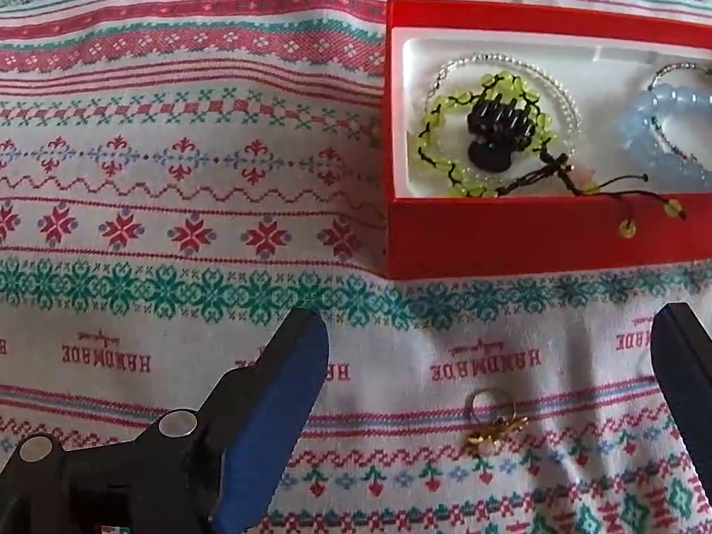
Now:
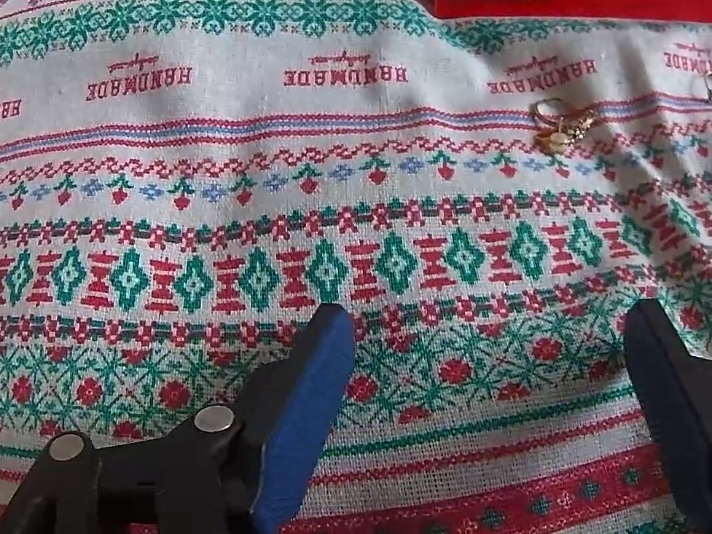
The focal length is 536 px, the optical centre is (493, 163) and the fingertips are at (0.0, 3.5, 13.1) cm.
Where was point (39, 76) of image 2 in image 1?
[17, 324]
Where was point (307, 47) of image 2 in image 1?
[255, 336]
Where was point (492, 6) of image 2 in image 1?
[445, 271]
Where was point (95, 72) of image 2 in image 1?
[66, 336]
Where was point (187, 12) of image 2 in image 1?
[139, 292]
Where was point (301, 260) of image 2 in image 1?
out of view
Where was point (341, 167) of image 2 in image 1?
[286, 476]
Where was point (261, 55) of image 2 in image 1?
[212, 346]
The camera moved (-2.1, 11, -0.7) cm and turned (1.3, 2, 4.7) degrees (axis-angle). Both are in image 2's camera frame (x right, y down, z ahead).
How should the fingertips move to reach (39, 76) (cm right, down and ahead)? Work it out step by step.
Match in image 1: (17, 324)
Lens distortion: too large to triangulate
Depth ≈ 13.6 cm
Right of the camera ≈ -16.0 cm
Down from the camera ≈ -3.1 cm
From the fingertips = (right, down, depth) - fingertips = (-16.0, -3.1, 13.6) - (0.0, 3.5, 13.1) = (-16.0, -6.6, 0.5) cm
Between the fingers? no
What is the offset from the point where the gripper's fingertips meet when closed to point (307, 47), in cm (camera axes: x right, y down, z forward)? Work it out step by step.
Match in image 1: (255, 336)
Lens distortion: too large to triangulate
Depth ≈ 16.9 cm
Right of the camera ≈ -6.2 cm
Down from the camera ≈ -3.9 cm
From the fingertips = (right, down, depth) - fingertips = (-6.2, -3.9, 16.9) - (0.0, 3.5, 13.1) = (-6.2, -7.4, 3.8) cm
Between the fingers? no
